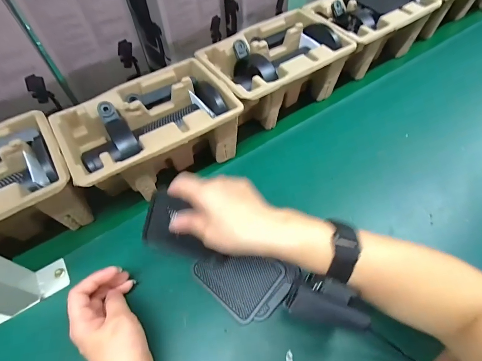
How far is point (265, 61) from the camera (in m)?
0.442
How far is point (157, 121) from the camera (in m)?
0.364
